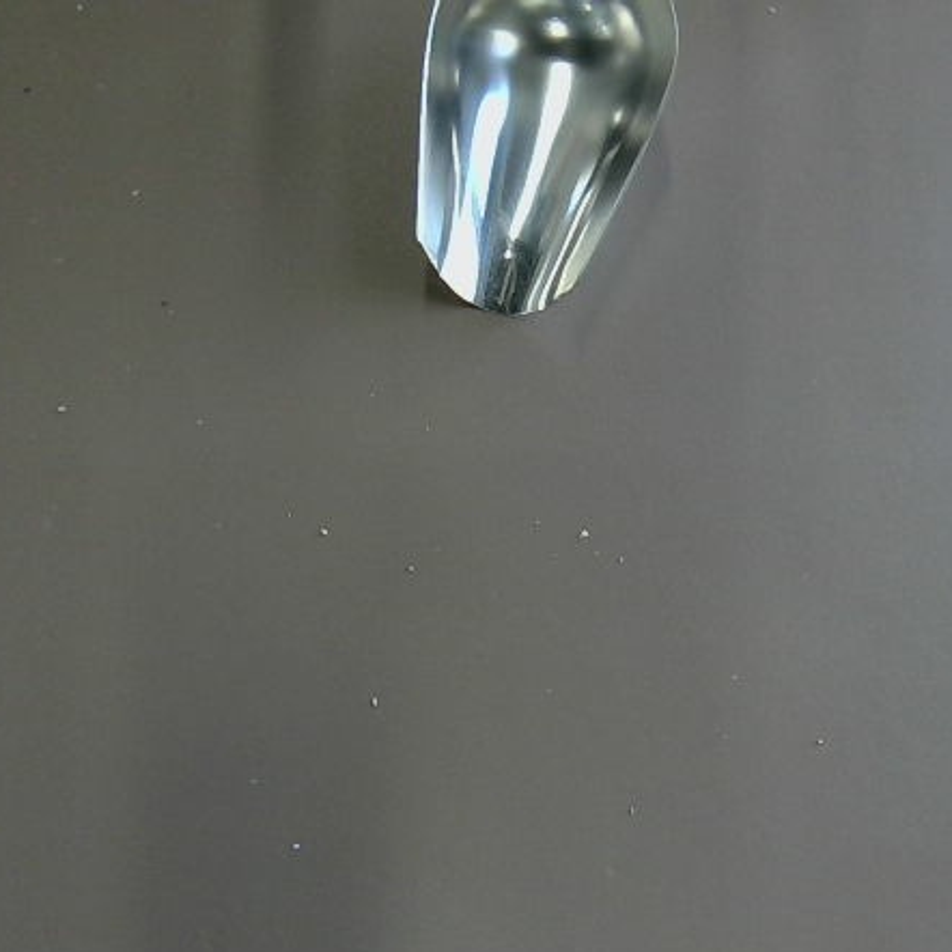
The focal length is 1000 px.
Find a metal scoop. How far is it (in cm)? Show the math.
Position in the image: (546, 91)
Opposite edges: (421, 150), (639, 159)
Size in pixels = √((639 - 421)² + (159 - 150)²) = 218 px
Real size ≈ 8.6 cm
Distance = focal length × real size / size in pixels = 1000 × 8.6 / 218 = 39.4 cm
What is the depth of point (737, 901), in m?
0.371
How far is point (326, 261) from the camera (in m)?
0.412
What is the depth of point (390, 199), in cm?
41.7
